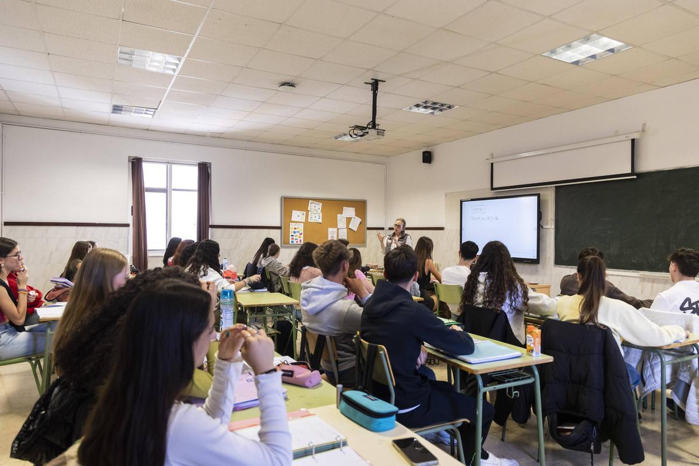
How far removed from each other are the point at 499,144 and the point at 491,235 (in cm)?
144

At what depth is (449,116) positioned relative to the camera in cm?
645

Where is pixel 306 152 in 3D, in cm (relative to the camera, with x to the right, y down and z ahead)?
(-85, -158, 887)

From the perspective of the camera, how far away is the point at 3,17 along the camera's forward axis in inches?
143

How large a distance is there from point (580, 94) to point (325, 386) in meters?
5.10

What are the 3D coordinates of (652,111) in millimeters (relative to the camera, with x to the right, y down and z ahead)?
(3472, -1391, 5195)

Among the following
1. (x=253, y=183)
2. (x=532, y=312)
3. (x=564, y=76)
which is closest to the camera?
(x=532, y=312)

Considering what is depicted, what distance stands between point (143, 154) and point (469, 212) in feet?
18.1

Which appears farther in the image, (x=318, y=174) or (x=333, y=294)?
(x=318, y=174)

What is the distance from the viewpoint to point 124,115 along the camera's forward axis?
21.5 ft

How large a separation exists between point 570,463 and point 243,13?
3.86 m

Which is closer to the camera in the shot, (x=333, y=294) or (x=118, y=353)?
(x=118, y=353)

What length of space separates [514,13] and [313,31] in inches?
63.5

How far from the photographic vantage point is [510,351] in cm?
235

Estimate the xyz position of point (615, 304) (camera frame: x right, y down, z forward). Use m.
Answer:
(1.55, 0.42, 2.65)

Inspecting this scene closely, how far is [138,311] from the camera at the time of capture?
938 millimetres

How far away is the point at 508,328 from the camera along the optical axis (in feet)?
9.82

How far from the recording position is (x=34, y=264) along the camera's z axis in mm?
6781

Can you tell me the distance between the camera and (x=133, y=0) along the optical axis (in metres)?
3.33

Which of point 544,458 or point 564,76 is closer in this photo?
point 544,458

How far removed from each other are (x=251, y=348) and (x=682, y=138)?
5558 mm

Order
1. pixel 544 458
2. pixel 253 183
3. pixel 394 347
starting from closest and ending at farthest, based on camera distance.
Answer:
pixel 394 347
pixel 544 458
pixel 253 183

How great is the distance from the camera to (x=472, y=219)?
298 inches
